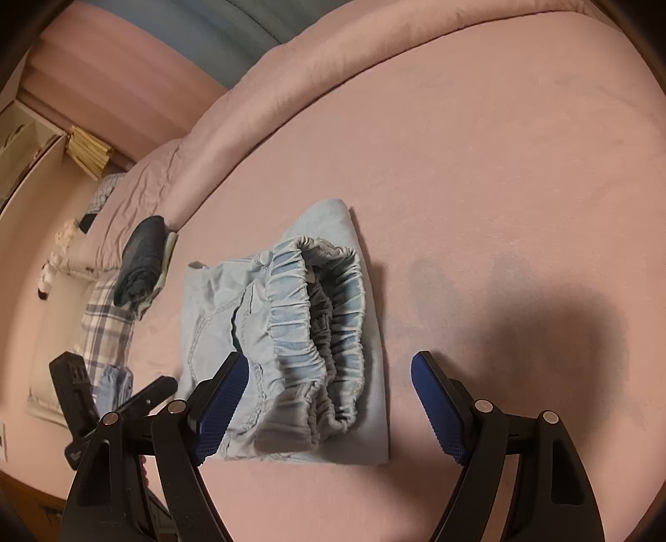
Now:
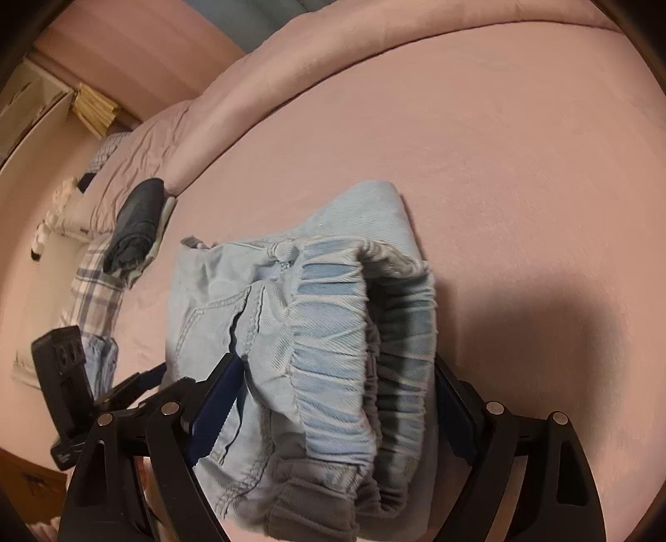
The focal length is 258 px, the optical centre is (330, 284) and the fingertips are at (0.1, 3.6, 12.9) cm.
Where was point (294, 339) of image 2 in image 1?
[270, 305]
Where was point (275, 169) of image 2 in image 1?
[262, 199]
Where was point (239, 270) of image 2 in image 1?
[237, 279]
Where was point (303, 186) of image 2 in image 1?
[283, 210]
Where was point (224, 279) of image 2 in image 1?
[226, 289]
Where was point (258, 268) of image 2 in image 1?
[249, 273]
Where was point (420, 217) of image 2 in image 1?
[364, 222]
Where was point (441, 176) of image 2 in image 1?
[379, 189]
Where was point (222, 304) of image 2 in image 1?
[225, 307]
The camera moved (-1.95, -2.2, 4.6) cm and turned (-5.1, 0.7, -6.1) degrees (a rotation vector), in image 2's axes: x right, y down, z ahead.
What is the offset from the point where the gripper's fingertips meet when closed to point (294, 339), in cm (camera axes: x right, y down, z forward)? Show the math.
In image 1: (270, 305)
Lens distortion: small
With the camera's turn undone = (270, 305) rotated by (5.1, -0.7, 6.1) degrees = (266, 275)
Shift in y = 275 − 339 = -64 px
Pixels from centre = 275 − 284 = -9 px
Depth = (focal length × move down − pixels from centre × move ahead) / shift = (258 × (-2.2) − (-9) × 4.6) / (-64) = (-567.6 − (-41.4)) / (-64) = -526.2 / (-64) = 8.2 cm
Right of the camera = (x − centre x) × depth / focal length = (294 − 330) × 8.2 / 258 = -1.1 cm
Down from the camera = (y − centre y) × depth / focal length = (339 − 284) × 8.2 / 258 = 1.7 cm
From the fingertips = (right, down, depth) − fingertips = (-1.1, 1.7, 8.2) − (0.1, 3.6, 12.9) = (-1.2, -1.9, -4.7) cm
If I closed now, would that point be between the fingertips? no
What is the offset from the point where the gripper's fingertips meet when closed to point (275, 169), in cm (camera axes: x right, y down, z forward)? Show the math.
In image 1: (262, 199)
Lens distortion: small
With the camera's turn undone = (262, 199) rotated by (5.1, -0.7, 6.1) degrees = (267, 165)
Shift in x = 267 − 275 = -8 px, too small to triangulate
Estimated depth ≈ 24.9 cm
Right of the camera ≈ -5.8 cm
Down from the camera ≈ -12.1 cm
From the fingertips = (right, down, depth) − fingertips = (-5.8, -12.1, 24.9) − (0.1, 3.6, 12.9) = (-5.9, -15.7, 12.0) cm
If I closed now, would that point be between the fingertips? no
